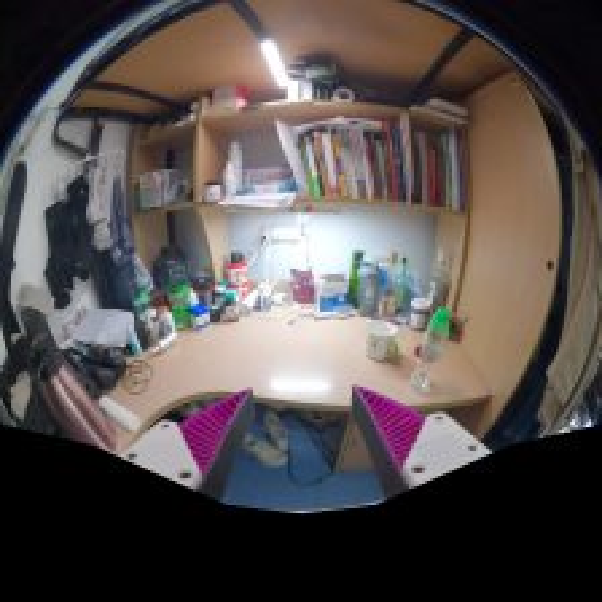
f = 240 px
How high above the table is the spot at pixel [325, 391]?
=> 0.0 inches
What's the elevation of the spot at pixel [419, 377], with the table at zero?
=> 1.9 inches
